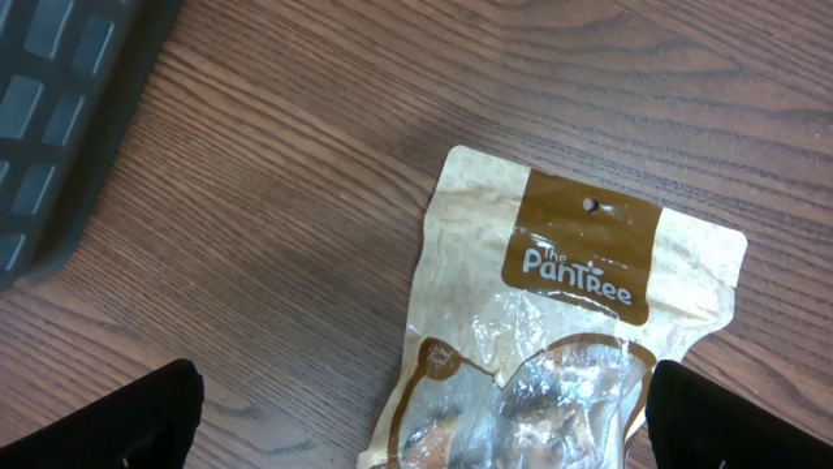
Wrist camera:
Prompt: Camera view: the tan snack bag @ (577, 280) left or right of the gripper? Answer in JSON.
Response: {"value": "right"}

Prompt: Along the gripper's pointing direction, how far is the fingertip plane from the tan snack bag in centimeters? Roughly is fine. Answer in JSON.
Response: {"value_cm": 10}

